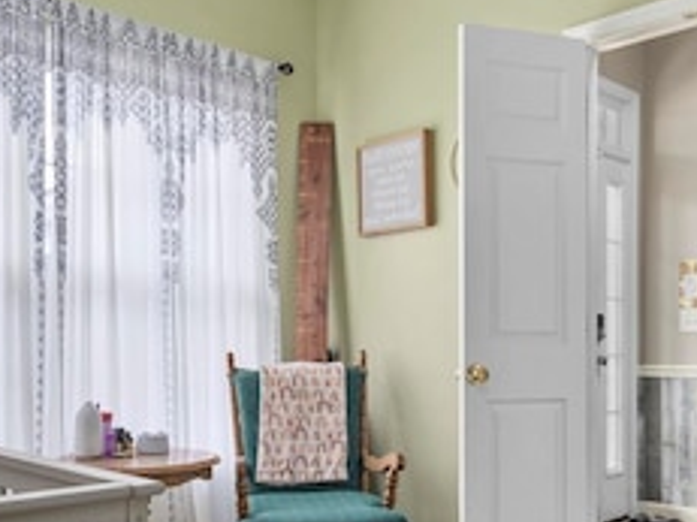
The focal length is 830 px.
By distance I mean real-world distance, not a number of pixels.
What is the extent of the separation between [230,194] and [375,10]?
1.07 m

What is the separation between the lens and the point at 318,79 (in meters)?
4.10

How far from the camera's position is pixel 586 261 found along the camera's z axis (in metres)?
2.98

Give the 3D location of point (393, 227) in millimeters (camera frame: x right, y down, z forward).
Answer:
(210, -127, 3659)

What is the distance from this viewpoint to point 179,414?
132 inches

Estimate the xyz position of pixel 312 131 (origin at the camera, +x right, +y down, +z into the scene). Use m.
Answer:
(-0.16, -0.58, 3.97)

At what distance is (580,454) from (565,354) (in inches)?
14.1

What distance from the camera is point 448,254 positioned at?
3.47 m

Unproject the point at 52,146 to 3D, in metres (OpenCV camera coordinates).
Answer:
(-1.06, -0.40, 3.14)

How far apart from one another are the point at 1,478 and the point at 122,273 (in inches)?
64.1

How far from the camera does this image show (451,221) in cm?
347

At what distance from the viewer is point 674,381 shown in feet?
15.3

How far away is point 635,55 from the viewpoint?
16.3ft

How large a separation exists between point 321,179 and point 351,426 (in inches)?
46.9

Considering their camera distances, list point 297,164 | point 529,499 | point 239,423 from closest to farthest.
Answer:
point 529,499 → point 239,423 → point 297,164

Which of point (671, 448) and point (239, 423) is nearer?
point (239, 423)

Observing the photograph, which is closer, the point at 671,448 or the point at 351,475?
the point at 351,475

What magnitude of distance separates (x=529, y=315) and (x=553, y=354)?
0.17m

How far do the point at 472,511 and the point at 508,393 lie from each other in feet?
1.38

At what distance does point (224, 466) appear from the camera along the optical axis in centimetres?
349

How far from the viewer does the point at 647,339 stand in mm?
4804

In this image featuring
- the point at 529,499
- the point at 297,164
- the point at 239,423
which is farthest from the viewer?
the point at 297,164
